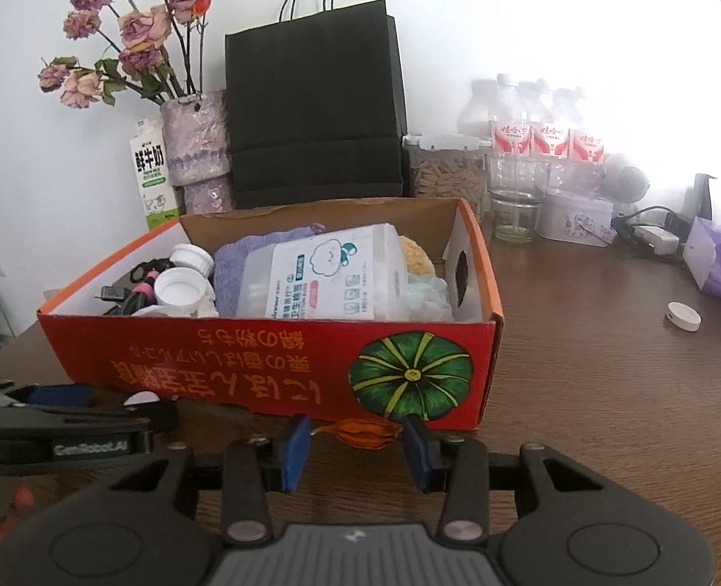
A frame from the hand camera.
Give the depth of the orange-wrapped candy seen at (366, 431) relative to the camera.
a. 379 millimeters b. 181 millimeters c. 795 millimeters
b. 181 millimeters
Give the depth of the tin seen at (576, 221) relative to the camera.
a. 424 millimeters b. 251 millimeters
a. 424 millimeters
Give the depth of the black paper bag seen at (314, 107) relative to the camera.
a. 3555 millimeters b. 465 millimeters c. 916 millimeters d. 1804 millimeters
b. 465 millimeters
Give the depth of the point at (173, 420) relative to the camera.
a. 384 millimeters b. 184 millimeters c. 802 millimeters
b. 184 millimeters
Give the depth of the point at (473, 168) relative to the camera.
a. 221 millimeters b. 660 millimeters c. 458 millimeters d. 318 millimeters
c. 458 millimeters
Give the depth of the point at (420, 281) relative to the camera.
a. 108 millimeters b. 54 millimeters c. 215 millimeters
c. 215 millimeters
